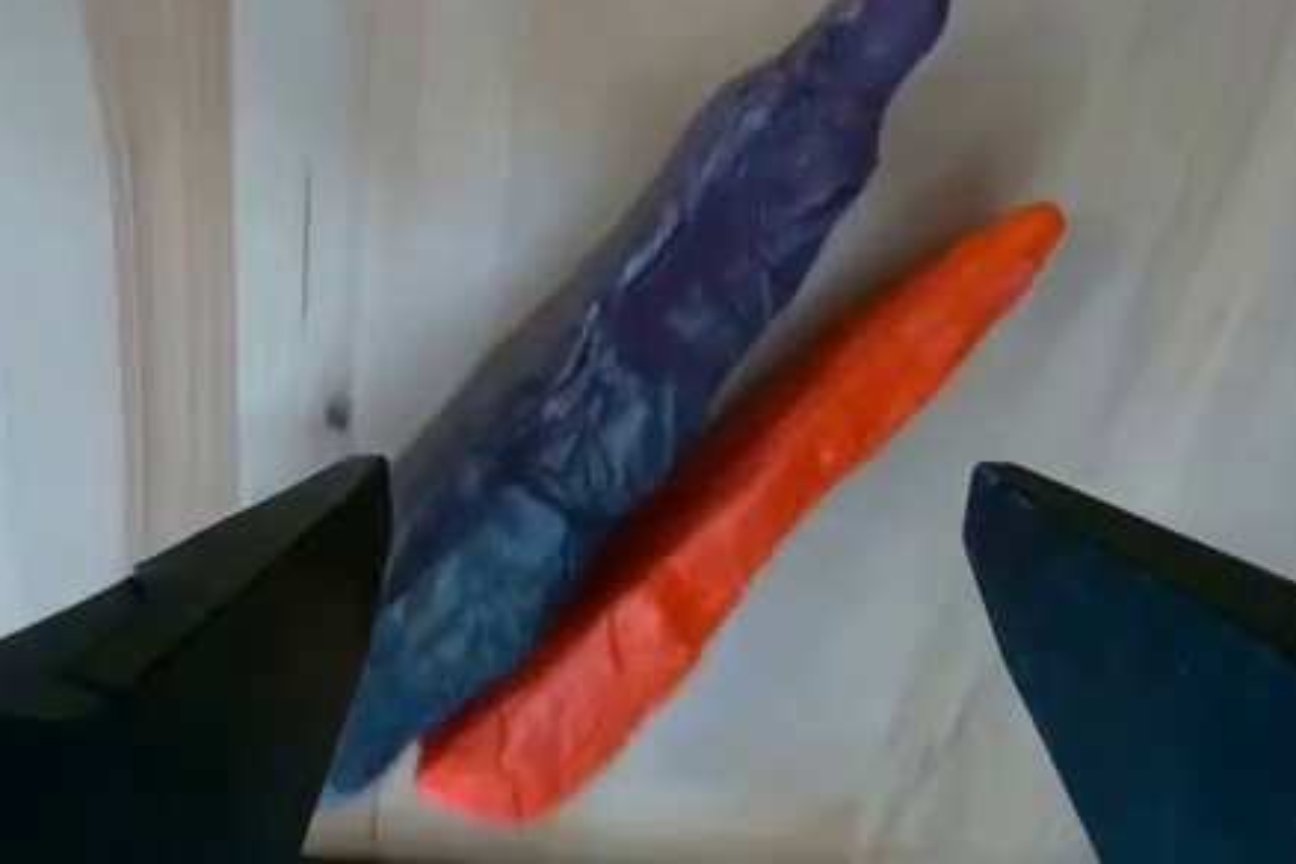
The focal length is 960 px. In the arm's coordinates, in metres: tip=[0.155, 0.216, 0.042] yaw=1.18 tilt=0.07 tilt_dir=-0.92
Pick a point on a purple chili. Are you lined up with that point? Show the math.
Purple chili: pixel (652, 347)
Where the gripper would land: (691, 395)
Offset right in the picture ≈ -0.005 m
Offset up in the picture ≈ 0.007 m
Picture right, in the arm's axes = (cos(yaw), sin(yaw)) = (cos(1.18), sin(1.18)) = (0.381, 0.925)
Picture up, in the arm's axes = (-sin(yaw), cos(yaw)) = (-0.925, 0.381)
Move = offset right · picture right + offset up · picture up = -0.005 · (0.381, 0.925) + 0.007 · (-0.925, 0.381) = (-0.008, -0.002) m
Target = tip + move = (0.155, 0.216) + (-0.008, -0.002) = (0.147, 0.214) m
Length of the move = √((-0.008)² + (-0.002)²) = 0.008 m
Lined up (within 0.02 m)? 0.008 < 0.02, so yes
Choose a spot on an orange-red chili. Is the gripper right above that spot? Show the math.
Orange-red chili: pixel (770, 510)
Where the gripper would land: (691, 395)
Offset right in the picture ≈ 0.014 m
Offset up in the picture ≈ -0.023 m
Picture right, in the arm's axes = (cos(yaw), sin(yaw)) = (cos(1.18), sin(1.18)) = (0.381, 0.925)
Picture up, in the arm's axes = (-sin(yaw), cos(yaw)) = (-0.925, 0.381)
Move = offset right · picture right + offset up · picture up = 0.014 · (0.381, 0.925) + (-0.023) · (-0.925, 0.381) = (0.027, 0.004) m
Target = tip + move = (0.155, 0.216) + (0.027, 0.004) = (0.182, 0.220) m
Length of the move = √(0.027² + 0.004²) = 0.027 m
Lined up (within 0.02 m)? 0.027 ≥ 0.02, so no
